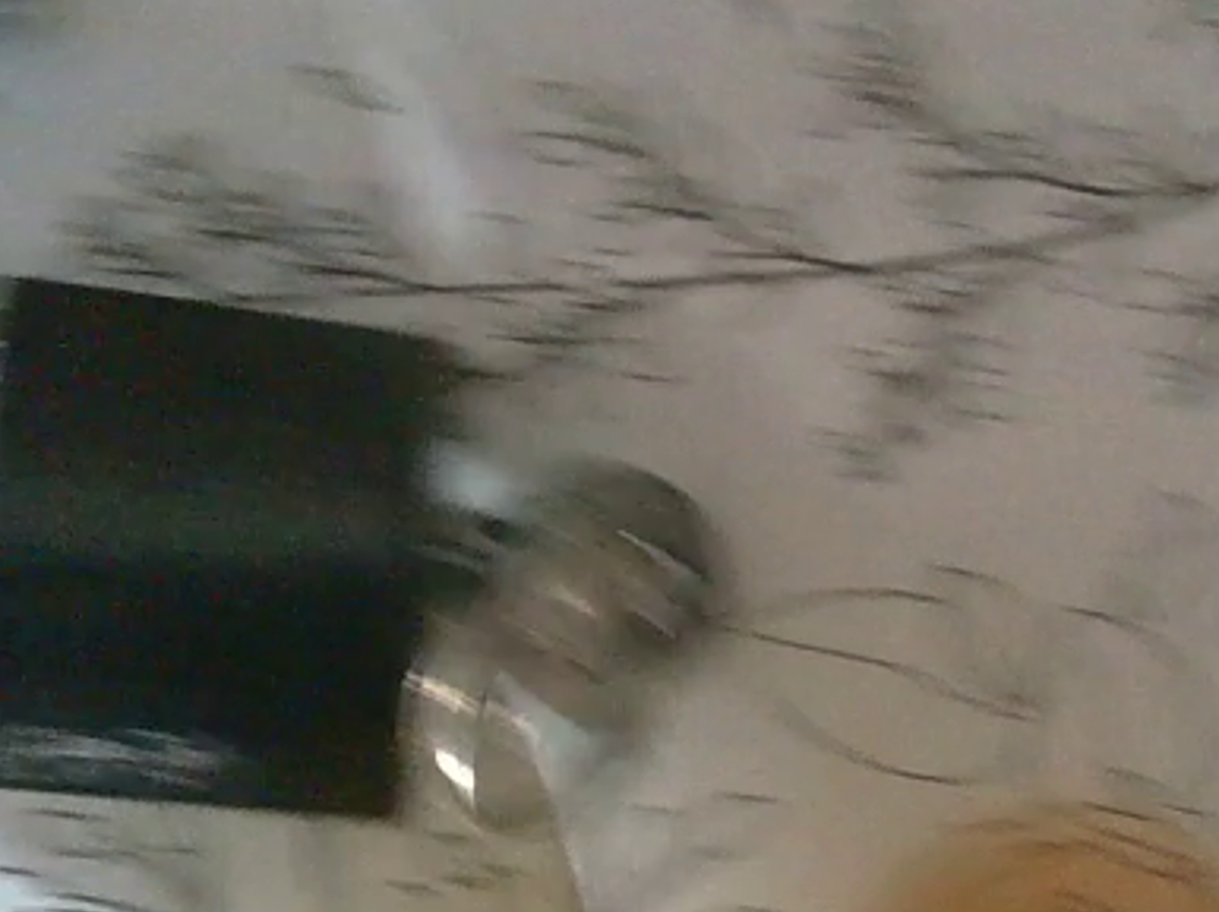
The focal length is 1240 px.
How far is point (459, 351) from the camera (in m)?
0.09
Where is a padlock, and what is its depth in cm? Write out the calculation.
Pixel: (191, 544)
Edges: (306, 813), (375, 332)
Size in pixels = √((375 - 306)² + (813 - 332)²) = 486 px
Physical size ≈ 3.4 cm
Depth = focal length · physical size / size in pixels = 1240 · 3.4 / 486 = 8.7 cm
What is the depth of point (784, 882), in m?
0.10
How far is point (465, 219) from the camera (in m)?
0.09
